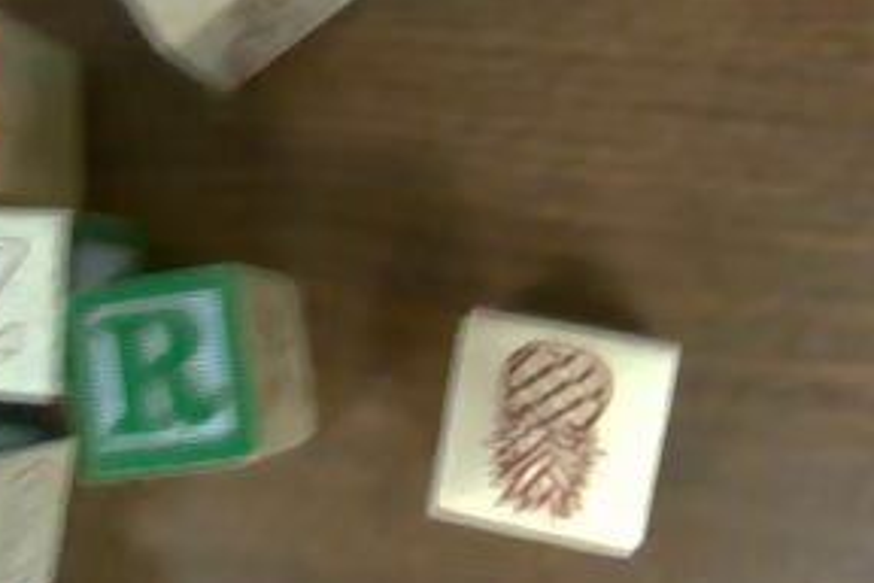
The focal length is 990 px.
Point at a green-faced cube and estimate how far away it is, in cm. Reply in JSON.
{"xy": [192, 396], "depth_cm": 15.3}
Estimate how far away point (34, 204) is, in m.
0.175
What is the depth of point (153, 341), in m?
0.154
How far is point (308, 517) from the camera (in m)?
0.182
